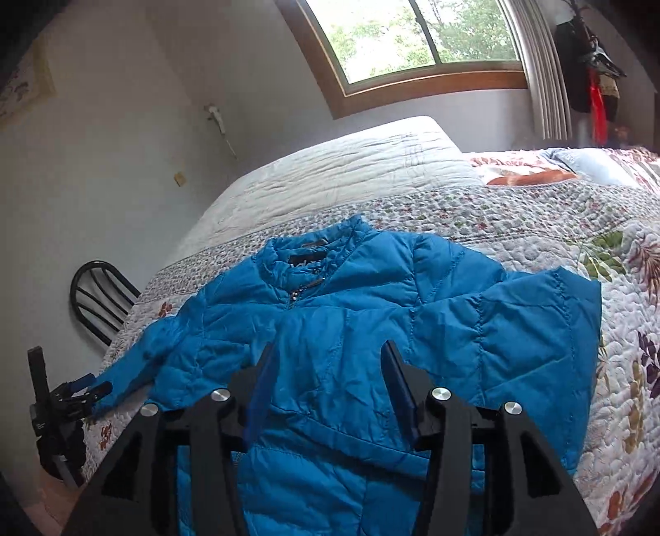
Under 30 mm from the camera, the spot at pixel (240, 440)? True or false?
False

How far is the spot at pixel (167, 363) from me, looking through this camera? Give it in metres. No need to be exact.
0.32 m

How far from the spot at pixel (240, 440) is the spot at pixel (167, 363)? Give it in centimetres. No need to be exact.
35 cm

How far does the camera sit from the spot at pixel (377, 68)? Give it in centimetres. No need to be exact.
122 cm

